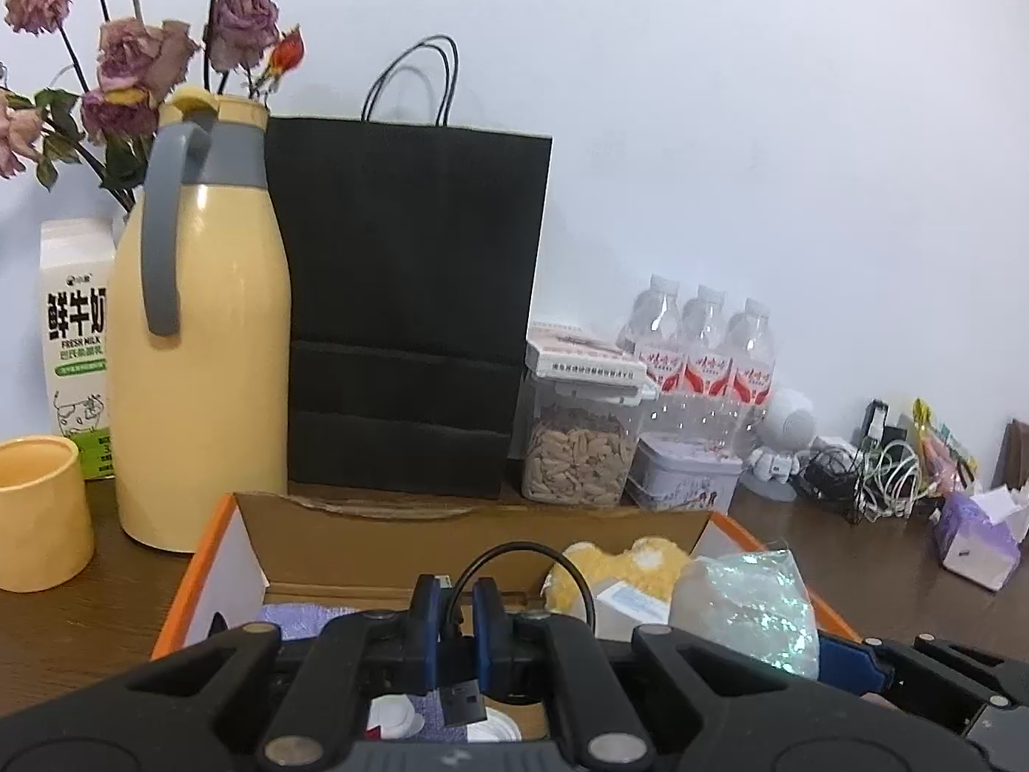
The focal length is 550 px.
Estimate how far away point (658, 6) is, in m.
0.439
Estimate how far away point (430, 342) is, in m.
0.462
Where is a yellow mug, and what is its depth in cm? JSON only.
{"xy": [23, 494], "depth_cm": 25.6}
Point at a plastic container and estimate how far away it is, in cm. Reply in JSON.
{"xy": [586, 428], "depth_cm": 48.6}
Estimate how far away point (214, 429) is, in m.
0.333
